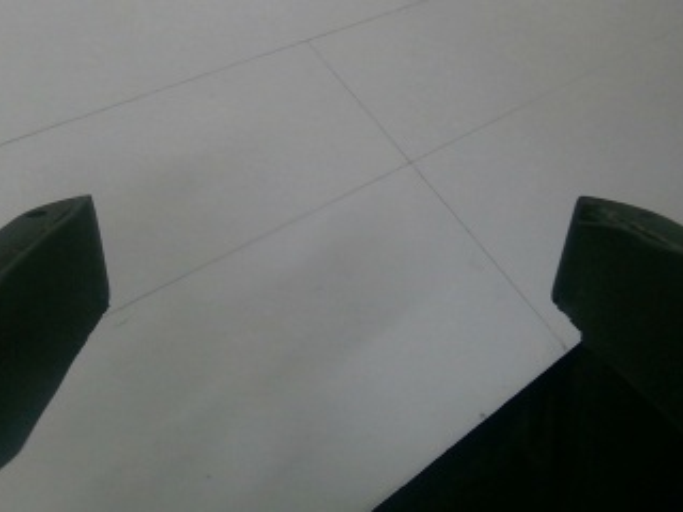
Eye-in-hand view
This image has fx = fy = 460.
Compare the depth of the surface at (368,289) and the surface at (470,28); which is closer to the camera?
A. the surface at (368,289) B. the surface at (470,28)
-> A
Give me the range from the camera to the surface at (598,310).
A. 124 mm B. 83 mm
-> B
I want to know how far the surface at (163,299) is from the camera.
A. 92 mm B. 170 mm
-> B
What's the z-distance of the surface at (218,216) from the camera?
A. 191 mm B. 310 mm
-> A
